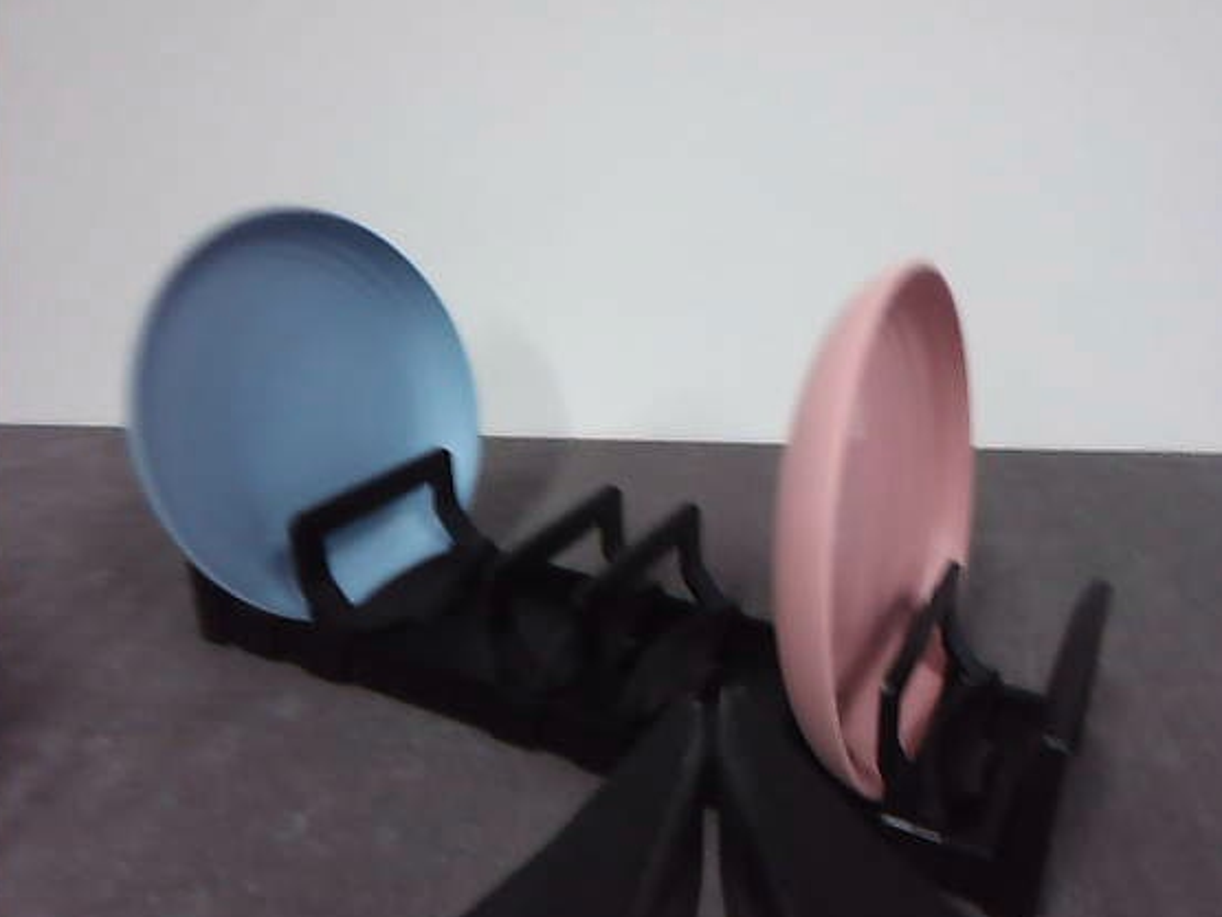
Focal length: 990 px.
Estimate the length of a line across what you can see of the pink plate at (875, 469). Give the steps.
Physical size ≈ 17.4 cm
Edges: (853, 786), (892, 271)
Size in pixels = sqrt((892 - 853)^2 + (786 - 271)^2) = 516 px
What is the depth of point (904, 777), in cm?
35.7
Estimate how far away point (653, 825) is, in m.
0.091
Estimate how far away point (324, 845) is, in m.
0.371
